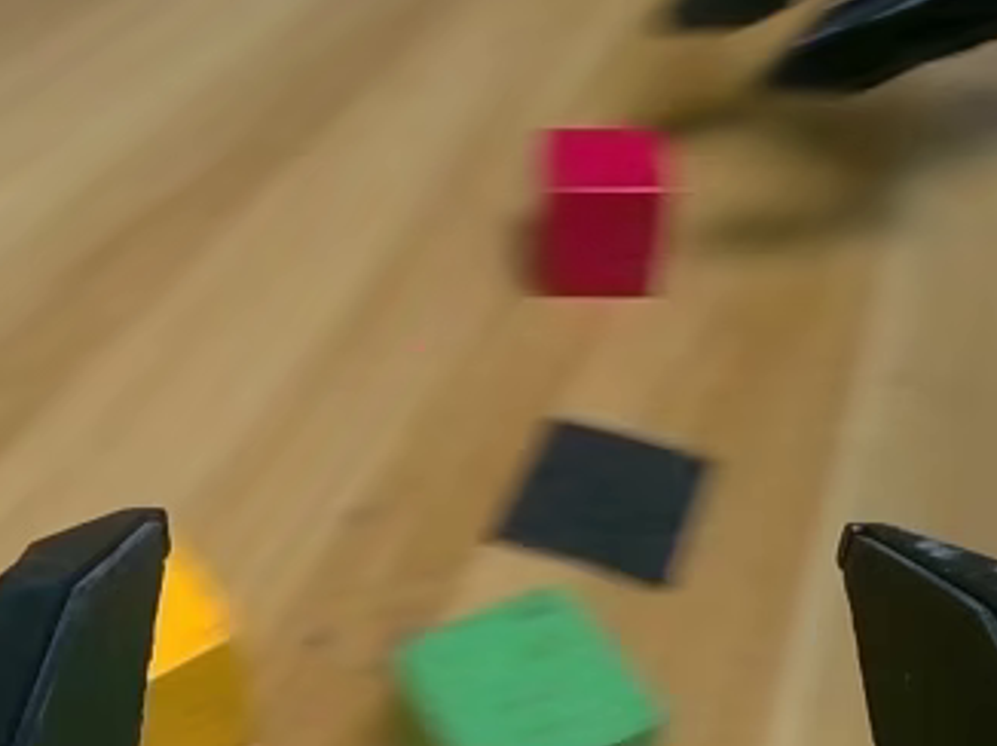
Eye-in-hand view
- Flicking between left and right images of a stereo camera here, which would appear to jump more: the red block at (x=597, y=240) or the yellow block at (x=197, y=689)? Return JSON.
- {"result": "the yellow block"}
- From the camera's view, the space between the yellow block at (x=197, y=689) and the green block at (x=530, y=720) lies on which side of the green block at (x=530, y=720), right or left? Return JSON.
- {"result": "left"}
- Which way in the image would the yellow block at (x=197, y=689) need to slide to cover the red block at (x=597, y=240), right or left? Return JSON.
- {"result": "right"}
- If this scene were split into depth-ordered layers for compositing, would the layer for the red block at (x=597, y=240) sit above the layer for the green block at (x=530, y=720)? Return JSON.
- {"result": "no"}
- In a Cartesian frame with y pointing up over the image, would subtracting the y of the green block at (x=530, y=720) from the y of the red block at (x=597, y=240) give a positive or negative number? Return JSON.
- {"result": "positive"}
